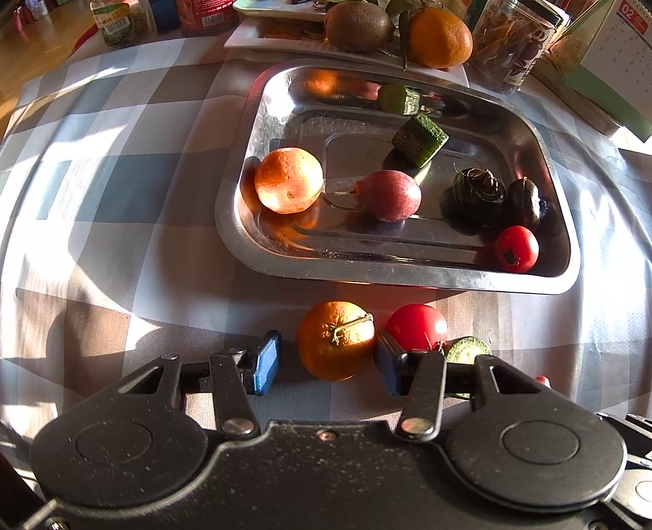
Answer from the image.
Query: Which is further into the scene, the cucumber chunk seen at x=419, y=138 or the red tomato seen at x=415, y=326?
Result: the cucumber chunk
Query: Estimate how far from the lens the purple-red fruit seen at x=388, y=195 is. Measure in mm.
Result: 173 mm
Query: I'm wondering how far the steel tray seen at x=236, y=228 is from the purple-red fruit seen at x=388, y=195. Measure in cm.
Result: 8.8 cm
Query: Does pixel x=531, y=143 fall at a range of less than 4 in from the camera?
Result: no
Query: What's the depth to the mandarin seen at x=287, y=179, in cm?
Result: 16.4 cm
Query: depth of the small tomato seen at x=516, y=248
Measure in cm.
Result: 17.4 cm
